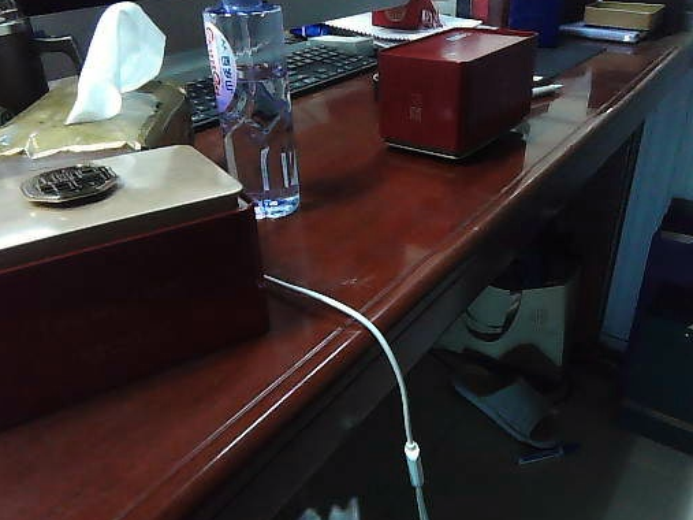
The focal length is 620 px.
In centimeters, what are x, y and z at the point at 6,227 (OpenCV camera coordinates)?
(-15.7, -1.5, 29.7)

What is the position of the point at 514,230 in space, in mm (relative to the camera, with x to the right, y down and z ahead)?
(146, -26, 534)

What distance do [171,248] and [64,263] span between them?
4.9 centimetres

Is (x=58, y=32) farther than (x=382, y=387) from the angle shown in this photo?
Yes

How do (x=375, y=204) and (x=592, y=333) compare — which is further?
(x=592, y=333)

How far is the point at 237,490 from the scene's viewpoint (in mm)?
293

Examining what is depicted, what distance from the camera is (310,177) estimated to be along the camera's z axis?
0.589 metres

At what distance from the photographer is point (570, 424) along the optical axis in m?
1.350

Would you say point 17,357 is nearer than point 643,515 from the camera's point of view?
Yes

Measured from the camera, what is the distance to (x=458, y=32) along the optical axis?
26.17 inches

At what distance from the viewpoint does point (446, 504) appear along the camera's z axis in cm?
119.0

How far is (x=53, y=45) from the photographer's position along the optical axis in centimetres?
56.1

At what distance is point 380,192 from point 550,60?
567mm

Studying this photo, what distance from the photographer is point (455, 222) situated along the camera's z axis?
490 millimetres

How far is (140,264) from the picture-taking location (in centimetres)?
31.2

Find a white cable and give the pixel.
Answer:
[395,364]

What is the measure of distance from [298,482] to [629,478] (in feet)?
3.630

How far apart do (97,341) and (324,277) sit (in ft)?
0.513
